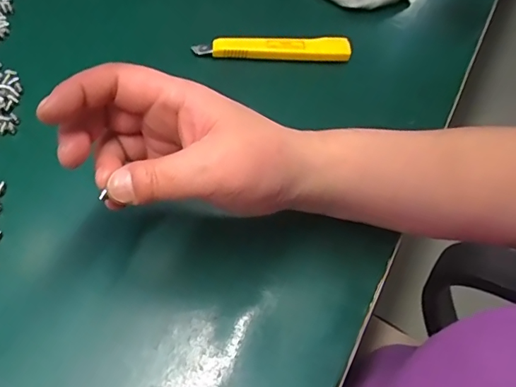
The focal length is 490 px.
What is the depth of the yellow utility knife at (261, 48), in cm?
40.5
